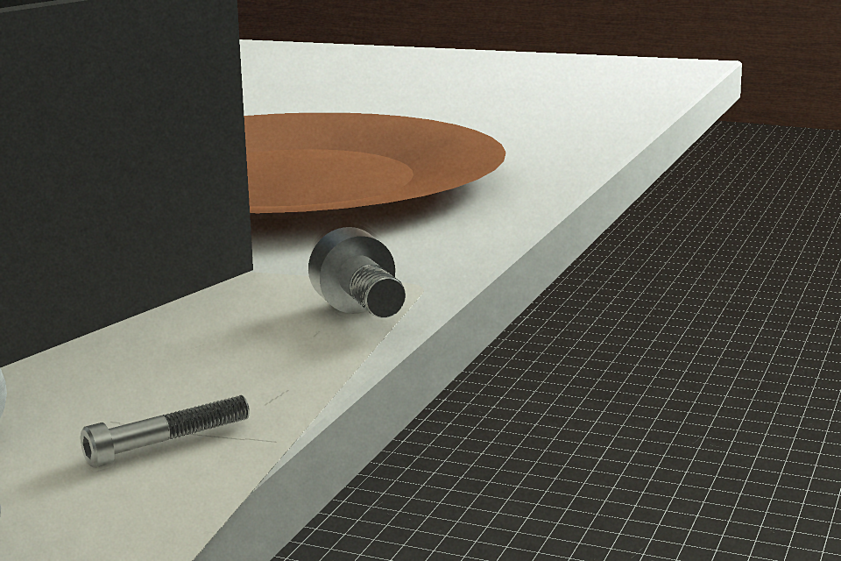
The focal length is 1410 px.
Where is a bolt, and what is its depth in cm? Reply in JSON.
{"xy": [356, 273], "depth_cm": 51.4}
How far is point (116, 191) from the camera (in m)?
0.519
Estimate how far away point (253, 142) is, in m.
0.792
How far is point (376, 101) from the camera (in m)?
0.941
